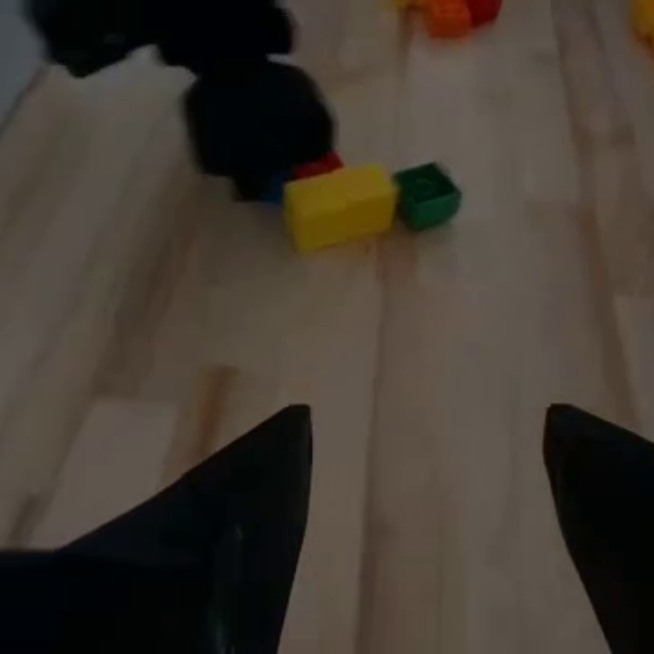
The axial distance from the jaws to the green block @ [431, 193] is 27.0 centimeters.
